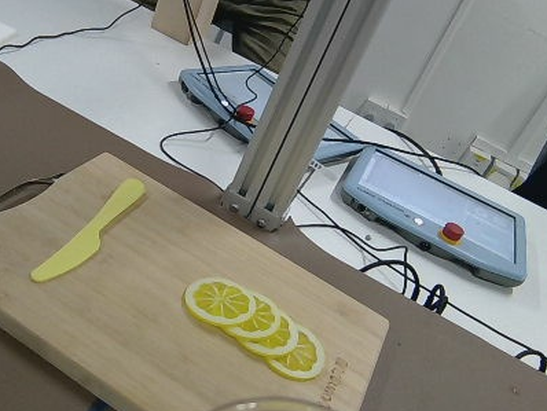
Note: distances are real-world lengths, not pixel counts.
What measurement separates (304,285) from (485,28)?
2.018m

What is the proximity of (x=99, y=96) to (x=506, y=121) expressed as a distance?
74.01 inches

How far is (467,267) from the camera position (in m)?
0.982

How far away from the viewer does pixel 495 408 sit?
1.961 ft

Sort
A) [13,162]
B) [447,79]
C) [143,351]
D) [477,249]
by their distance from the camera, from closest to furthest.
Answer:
1. [143,351]
2. [13,162]
3. [477,249]
4. [447,79]

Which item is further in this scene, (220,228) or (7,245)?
(220,228)

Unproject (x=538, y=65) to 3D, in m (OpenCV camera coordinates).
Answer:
(0.943, -0.504, 2.343)

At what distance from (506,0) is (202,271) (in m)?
2.083

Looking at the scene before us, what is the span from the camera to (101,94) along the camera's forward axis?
0.994 meters

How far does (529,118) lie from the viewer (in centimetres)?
243.5

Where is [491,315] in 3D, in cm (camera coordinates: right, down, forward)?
(29.7, 15.0, 91.3)

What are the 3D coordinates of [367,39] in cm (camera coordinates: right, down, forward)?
(8.1, -14.5, 55.5)

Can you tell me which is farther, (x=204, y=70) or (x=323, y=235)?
(x=204, y=70)

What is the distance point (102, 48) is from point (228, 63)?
0.275 m

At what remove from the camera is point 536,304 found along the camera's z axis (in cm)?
98.5

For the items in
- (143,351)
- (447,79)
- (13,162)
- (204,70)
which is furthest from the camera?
(447,79)

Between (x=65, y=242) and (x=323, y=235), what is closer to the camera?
(x=65, y=242)

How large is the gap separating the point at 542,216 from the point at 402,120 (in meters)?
1.355

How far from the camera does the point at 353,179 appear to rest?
1.019 m

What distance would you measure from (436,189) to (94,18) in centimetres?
73.0

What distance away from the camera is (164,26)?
1.291m

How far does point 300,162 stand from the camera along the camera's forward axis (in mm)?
623

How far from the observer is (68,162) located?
2.092 ft
